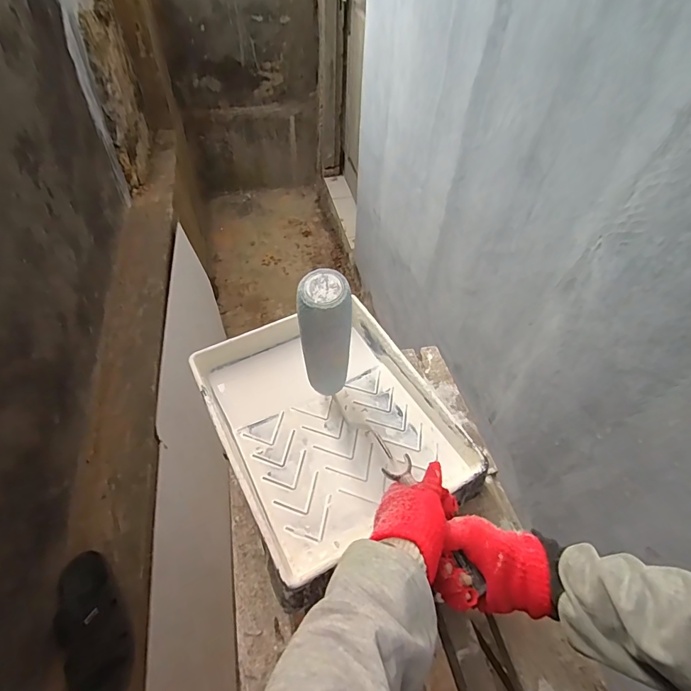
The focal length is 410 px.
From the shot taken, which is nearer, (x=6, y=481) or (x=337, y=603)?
(x=337, y=603)

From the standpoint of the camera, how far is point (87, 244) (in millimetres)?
1251

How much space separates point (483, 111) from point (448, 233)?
1.078 feet

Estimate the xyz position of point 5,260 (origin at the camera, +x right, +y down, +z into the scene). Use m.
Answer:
(-0.673, -0.169, 0.821)

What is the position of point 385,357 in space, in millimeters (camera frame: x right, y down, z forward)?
(63, 19, 656)

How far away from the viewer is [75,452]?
1014 millimetres

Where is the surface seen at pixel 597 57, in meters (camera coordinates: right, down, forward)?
(0.359, -0.410, 0.591)

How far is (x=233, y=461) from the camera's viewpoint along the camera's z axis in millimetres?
512

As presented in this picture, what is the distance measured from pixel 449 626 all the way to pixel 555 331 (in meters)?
0.542

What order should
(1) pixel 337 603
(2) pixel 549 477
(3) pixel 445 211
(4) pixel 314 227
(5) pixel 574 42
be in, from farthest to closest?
(4) pixel 314 227, (3) pixel 445 211, (2) pixel 549 477, (5) pixel 574 42, (1) pixel 337 603

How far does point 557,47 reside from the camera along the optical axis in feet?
2.162

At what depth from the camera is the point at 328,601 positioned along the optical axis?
27.3cm

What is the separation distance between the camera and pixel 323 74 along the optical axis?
2.366m

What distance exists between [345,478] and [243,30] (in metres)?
2.556

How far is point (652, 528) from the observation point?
0.651m

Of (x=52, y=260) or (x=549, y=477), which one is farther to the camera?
(x=52, y=260)

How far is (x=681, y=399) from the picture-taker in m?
0.563

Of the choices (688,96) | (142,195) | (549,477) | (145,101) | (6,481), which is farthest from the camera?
(145,101)

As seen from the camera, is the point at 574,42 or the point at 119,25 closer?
the point at 574,42

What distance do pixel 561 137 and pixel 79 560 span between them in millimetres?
1191

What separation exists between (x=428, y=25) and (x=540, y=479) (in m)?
1.141

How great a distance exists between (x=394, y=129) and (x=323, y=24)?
4.248 ft

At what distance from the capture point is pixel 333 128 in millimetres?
2557
